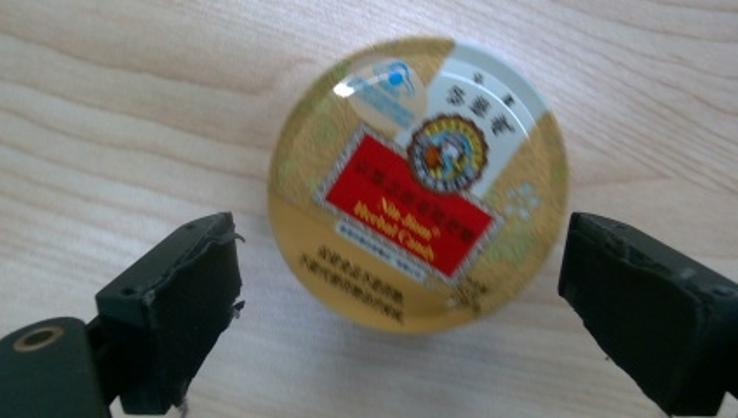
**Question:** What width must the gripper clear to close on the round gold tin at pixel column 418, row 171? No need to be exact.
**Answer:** Approximately 7 cm.

